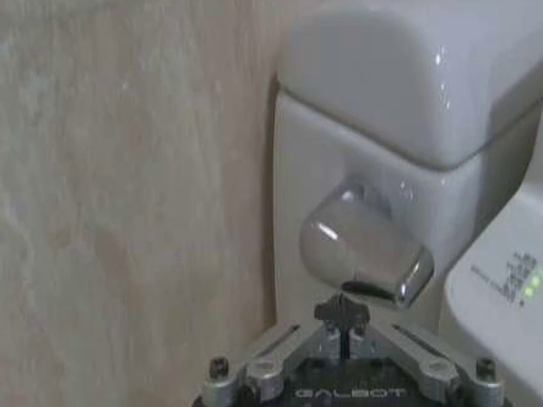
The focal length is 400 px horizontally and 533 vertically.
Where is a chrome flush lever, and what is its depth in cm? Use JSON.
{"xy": [367, 250], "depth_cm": 21.5}
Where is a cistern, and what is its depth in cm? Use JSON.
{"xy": [444, 72], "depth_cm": 20.9}
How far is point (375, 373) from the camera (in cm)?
13.3
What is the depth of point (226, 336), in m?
0.348
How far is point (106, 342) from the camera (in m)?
0.272
